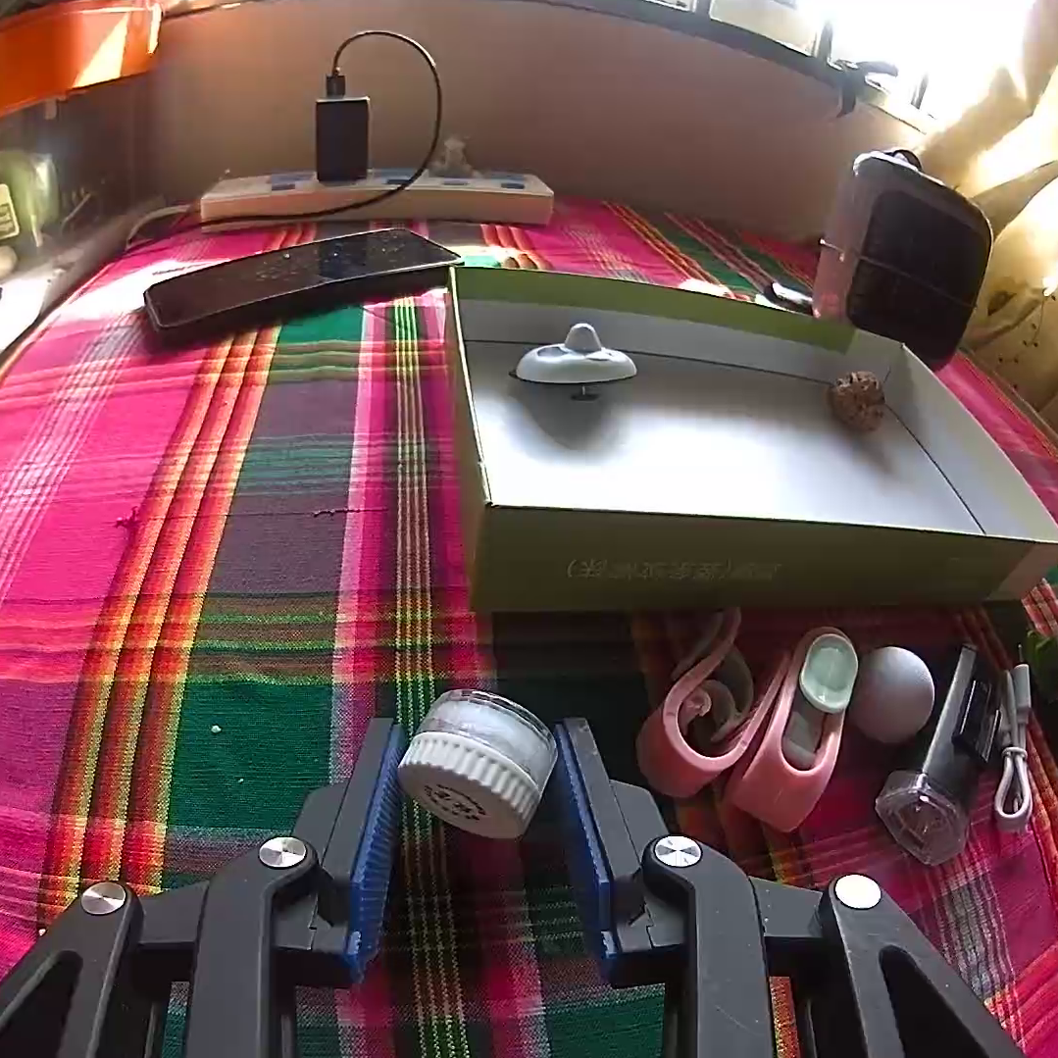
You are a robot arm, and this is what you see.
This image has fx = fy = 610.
With the gripper opened to 0.05 m, will the small white ribbed-lid jar fit between the fingers? Return a boolean.
Answer:
True
Could you estimate how far the small white ribbed-lid jar is from the camera? (Unit: m) Just the number.
Answer:
0.10
In this image, which is closer: the phone or the grey ball?
Answer:
grey ball
depth of the open green box
(Unit: m) Just the number.
Answer:
0.14
